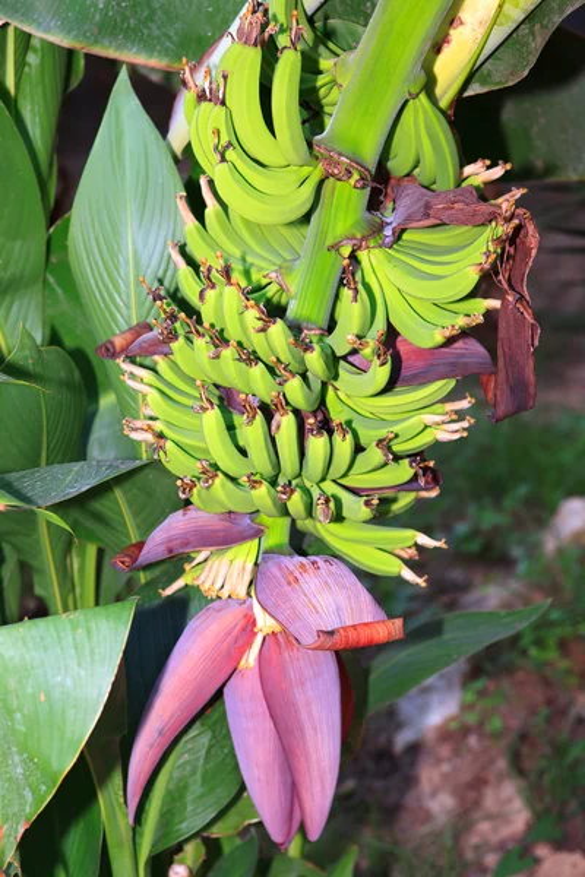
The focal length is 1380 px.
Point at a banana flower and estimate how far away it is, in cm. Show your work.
Position in the image: (268, 683)
Endpoints: (268, 832), (303, 557)
Apparent size = √((303 - 268)² + (832 - 557)²) = 277 px
Actual size ≈ 22.6 cm
Distance = focal length × actual size / apparent size = 1380 × 22.6 / 277 = 112.6 cm
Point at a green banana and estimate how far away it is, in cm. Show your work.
Position in the image: (249, 104)
Endpoints: (233, 43), (266, 164)
Apparent size = √((266 - 233)² + (164 - 43)²) = 125 px
Actual size ≈ 10.1 cm
Distance = focal length × actual size / apparent size = 1380 × 10.1 / 125 = 111.5 cm
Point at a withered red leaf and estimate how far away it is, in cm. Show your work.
Position in the image: (515, 326)
Endpoints: (509, 415), (522, 209)
Apparent size = √((522 - 509)² + (415 - 209)²) = 206 px
Actual size ≈ 16.7 cm
Distance = focal length × actual size / apparent size = 1380 × 16.7 / 206 = 111.9 cm
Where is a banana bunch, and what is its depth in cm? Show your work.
Position in the image: (423, 142)
Endpoints: (414, 84), (433, 187)
Apparent size = √((433 - 414)² + (187 - 84)²) = 105 px
Actual size ≈ 8.8 cm
Distance = focal length × actual size / apparent size = 1380 × 8.8 / 105 = 115.7 cm
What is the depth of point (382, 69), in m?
1.087
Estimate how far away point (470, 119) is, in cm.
152.3
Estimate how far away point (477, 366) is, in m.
1.130
